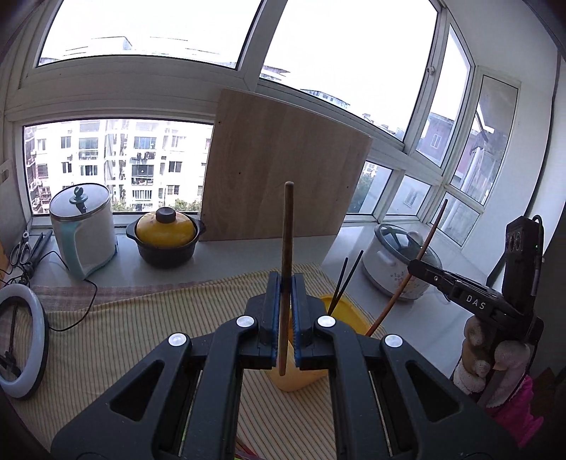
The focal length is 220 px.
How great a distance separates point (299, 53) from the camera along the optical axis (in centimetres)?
52.2

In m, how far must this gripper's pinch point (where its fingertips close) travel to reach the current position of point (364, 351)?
0.07

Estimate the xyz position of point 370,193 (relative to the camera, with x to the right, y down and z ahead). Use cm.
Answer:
(46.0, -16.0, 108.8)

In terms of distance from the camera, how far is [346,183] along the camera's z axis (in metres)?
0.76

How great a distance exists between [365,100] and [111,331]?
1.06 m

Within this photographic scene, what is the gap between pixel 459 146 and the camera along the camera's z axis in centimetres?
125.3

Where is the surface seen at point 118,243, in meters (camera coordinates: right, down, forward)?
(-0.433, 0.052, 0.450)

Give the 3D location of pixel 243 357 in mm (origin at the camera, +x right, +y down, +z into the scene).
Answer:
(-14, 47, 66)

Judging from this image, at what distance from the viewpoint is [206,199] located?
53.6 centimetres

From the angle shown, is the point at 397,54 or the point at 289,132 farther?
the point at 397,54

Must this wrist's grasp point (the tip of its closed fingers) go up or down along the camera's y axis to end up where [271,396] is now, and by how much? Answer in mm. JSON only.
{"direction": "down", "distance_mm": 252}

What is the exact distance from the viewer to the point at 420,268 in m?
0.20

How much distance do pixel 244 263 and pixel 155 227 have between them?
0.25m

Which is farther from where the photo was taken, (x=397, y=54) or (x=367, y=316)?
(x=397, y=54)

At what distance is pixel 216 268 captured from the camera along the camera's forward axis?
1.701ft

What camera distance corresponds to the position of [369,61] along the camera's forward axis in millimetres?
636

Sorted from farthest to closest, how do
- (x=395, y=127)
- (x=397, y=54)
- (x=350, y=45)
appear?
(x=395, y=127) > (x=397, y=54) > (x=350, y=45)

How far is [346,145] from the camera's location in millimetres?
675

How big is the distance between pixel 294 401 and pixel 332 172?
65.1 centimetres

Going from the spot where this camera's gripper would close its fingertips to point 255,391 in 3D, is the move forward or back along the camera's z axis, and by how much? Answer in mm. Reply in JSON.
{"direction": "forward", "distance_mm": 150}

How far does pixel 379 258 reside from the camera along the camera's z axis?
23.38 inches

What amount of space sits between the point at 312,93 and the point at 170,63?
0.46m

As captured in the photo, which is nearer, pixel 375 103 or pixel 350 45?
pixel 350 45

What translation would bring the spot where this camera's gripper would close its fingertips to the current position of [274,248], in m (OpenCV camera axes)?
(-0.029, 0.040, 0.538)

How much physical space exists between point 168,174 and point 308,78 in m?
0.53

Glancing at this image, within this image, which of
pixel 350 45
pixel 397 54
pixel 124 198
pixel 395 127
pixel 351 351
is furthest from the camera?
pixel 395 127

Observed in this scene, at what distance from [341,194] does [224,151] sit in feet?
1.50
